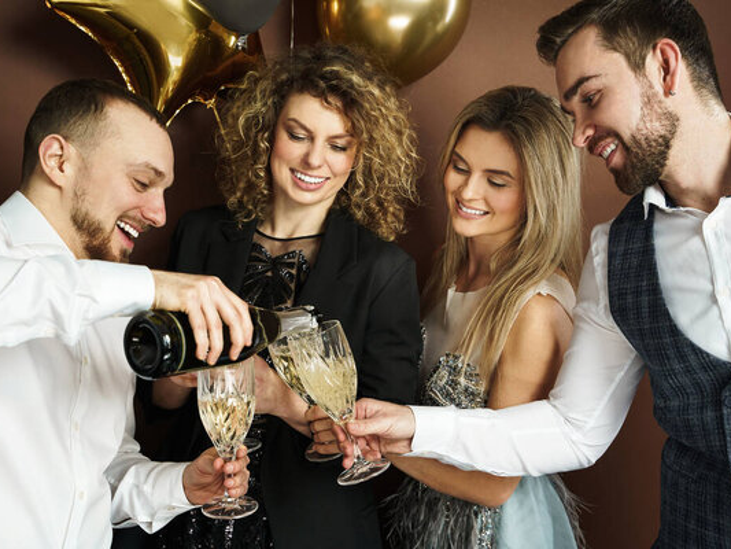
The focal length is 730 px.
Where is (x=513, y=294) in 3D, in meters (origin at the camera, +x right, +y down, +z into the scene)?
(0.39, 0.05, 1.91)

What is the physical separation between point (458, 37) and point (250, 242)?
85 cm

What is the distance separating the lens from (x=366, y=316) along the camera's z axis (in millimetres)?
1887

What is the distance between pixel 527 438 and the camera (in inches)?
65.6

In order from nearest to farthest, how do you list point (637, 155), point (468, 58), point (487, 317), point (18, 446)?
1. point (18, 446)
2. point (637, 155)
3. point (487, 317)
4. point (468, 58)

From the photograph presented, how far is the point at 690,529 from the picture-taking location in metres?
1.49

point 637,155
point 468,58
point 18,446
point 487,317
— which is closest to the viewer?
point 18,446

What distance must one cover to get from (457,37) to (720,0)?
98cm

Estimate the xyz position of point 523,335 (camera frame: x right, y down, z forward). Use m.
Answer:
(0.41, 0.16, 1.87)

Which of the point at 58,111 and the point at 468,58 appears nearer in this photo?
the point at 58,111

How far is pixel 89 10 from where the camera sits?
1.69 m

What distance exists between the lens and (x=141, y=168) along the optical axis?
61.1 inches

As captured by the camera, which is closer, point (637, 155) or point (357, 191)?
point (637, 155)

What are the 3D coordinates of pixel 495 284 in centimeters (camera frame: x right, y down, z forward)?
(36, 3, 198)

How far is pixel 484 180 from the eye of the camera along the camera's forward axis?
2.05 m

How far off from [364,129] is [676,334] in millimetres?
956

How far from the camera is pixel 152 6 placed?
5.65 ft

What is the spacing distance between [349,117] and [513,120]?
1.51 feet

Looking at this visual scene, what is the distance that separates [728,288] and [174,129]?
1.60 meters

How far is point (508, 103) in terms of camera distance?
6.75 ft

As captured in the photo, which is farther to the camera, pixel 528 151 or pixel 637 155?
pixel 528 151

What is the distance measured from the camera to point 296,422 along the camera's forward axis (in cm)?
169

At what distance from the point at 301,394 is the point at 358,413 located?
7.5 inches
